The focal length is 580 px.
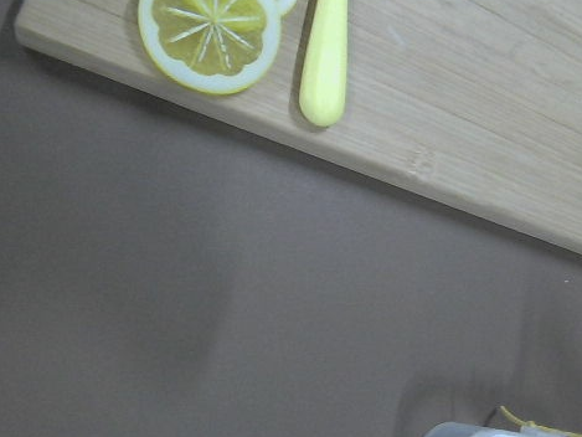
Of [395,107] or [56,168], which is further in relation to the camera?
[395,107]

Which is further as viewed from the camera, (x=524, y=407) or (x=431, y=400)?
(x=524, y=407)

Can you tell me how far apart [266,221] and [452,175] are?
3.93 inches

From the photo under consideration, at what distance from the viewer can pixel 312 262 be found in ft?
0.902

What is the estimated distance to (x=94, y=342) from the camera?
0.235 m

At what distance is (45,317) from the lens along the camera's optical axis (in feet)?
0.753

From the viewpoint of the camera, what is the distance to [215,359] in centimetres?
25.1

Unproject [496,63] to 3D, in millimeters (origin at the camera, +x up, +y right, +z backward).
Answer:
(85, 114, -315)

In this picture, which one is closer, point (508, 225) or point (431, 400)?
point (431, 400)

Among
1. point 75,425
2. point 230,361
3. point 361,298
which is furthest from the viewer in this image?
point 361,298

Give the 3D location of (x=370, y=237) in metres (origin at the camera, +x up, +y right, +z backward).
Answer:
(-0.010, 0.040, -0.289)

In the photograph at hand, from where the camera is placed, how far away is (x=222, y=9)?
245mm

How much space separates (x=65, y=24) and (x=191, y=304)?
12.4 centimetres

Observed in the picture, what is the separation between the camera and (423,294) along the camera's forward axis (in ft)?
0.969

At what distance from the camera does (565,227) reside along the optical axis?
31.8 cm

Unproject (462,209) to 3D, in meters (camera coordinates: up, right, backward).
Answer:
(0.005, 0.092, -0.307)

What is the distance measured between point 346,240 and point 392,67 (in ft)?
0.293

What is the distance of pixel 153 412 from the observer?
0.784 ft

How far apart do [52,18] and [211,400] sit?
0.168 meters

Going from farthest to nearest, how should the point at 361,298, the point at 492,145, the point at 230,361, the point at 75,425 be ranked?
the point at 492,145, the point at 361,298, the point at 230,361, the point at 75,425

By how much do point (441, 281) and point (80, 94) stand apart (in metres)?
0.195

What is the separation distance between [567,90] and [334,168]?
0.514 ft

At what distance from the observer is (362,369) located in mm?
277
